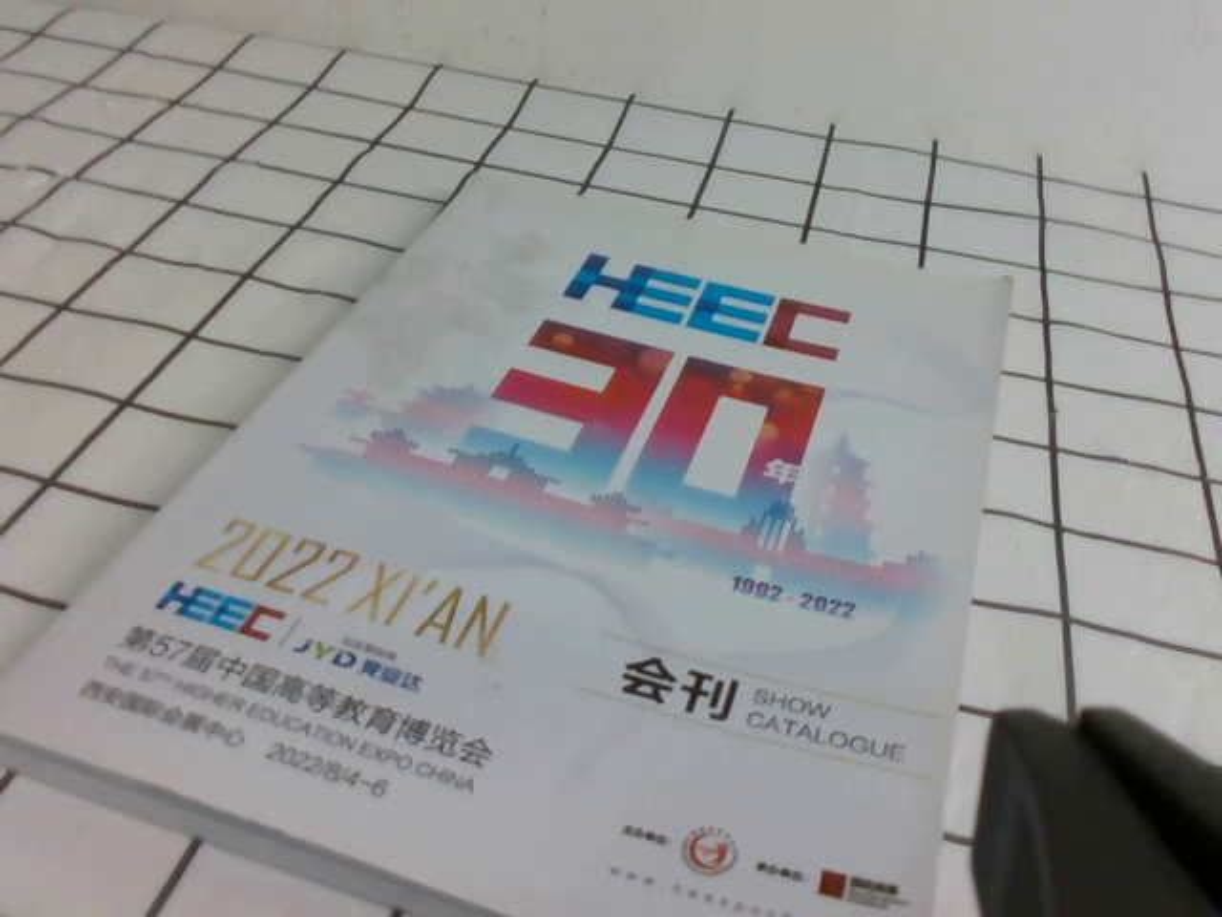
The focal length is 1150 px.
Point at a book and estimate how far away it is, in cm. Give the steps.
Position in the image: (558, 606)
Opposite edges: (164, 507), (967, 611)
Size in pixels = √((967 − 164)² + (611 − 507)²) = 810 px
Real size ≈ 21.5 cm
Distance = focal length × real size / size in pixels = 1150 × 21.5 / 810 = 30.5 cm
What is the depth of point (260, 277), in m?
0.424
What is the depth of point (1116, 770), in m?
0.100
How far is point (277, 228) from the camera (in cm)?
44.9
